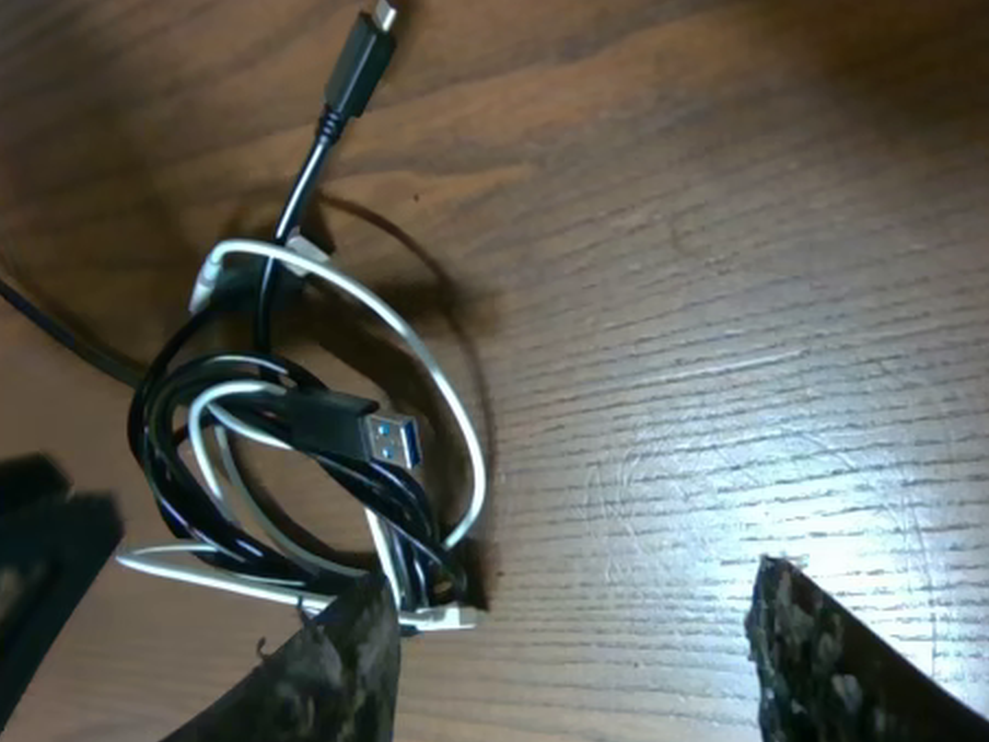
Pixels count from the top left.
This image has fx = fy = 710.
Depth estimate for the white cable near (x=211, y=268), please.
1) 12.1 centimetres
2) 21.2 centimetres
2
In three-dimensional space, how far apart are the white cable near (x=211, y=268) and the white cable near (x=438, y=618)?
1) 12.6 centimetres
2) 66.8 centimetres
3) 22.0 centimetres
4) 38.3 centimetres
1
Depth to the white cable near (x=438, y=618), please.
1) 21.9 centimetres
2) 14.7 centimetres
1
